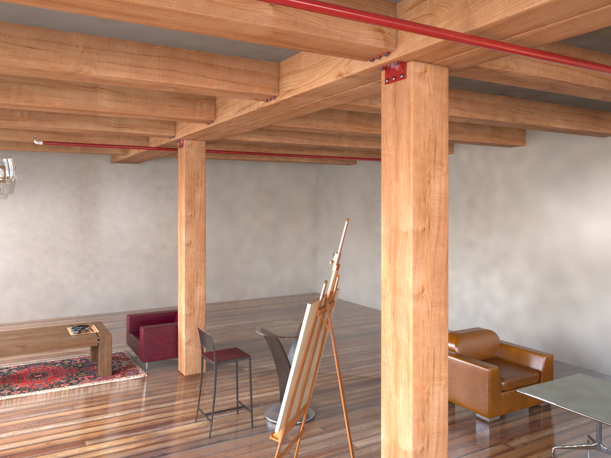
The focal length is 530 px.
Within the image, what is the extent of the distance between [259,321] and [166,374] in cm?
331

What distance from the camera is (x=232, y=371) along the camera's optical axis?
7060 millimetres

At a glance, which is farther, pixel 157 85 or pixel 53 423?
pixel 53 423

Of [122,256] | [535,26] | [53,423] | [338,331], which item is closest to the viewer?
[535,26]

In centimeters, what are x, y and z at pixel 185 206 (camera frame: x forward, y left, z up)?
(689, 156, -2)

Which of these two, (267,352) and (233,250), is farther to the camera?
(233,250)

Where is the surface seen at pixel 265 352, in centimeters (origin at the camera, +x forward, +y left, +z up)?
(796, 60, -223)

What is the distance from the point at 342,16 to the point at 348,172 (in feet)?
32.8

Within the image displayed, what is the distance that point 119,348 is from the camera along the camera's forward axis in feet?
26.9

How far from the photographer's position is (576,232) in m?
7.32

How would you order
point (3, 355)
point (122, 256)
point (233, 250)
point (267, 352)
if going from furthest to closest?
point (233, 250) > point (122, 256) > point (267, 352) > point (3, 355)

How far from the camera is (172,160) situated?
1152cm

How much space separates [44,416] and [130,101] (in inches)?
135

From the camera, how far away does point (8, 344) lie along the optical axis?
6372 millimetres

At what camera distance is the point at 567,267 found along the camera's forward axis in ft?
24.4

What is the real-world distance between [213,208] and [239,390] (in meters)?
6.16

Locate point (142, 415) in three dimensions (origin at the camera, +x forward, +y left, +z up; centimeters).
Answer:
(561, 173, -224)

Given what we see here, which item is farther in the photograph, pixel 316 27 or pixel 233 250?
pixel 233 250

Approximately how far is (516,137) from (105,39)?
6232 millimetres

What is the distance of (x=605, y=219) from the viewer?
22.8ft

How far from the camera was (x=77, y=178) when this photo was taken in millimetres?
10562

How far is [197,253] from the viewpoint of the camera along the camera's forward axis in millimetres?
6967

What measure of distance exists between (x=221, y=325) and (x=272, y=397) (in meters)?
3.81
